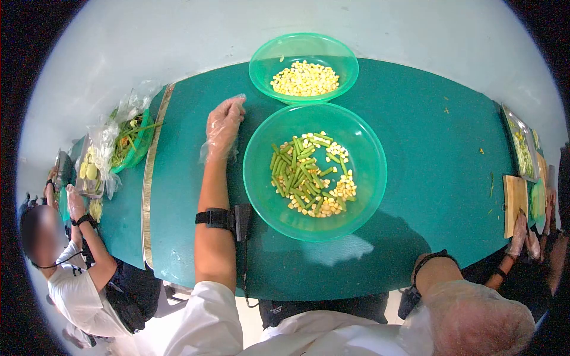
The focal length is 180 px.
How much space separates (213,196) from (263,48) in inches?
13.81

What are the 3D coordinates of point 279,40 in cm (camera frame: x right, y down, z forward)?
(-3.9, -38.1, 35.4)

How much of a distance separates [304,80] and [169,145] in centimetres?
38.4

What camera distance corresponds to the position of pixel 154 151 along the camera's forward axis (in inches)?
15.80

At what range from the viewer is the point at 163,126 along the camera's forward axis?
0.412 metres

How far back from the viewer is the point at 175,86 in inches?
17.12

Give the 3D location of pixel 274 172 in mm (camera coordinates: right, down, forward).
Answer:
(-39, -31, 347)

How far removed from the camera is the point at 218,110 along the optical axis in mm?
317

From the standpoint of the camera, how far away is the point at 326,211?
0.337 m

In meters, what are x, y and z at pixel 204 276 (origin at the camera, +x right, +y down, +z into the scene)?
(-0.160, 0.157, 0.267)

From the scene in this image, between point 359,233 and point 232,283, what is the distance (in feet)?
0.840

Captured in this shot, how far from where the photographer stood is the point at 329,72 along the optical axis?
1.261 feet

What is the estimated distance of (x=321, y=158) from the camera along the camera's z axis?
0.356 metres

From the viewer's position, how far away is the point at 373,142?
28.8 cm

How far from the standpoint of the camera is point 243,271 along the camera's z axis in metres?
0.318
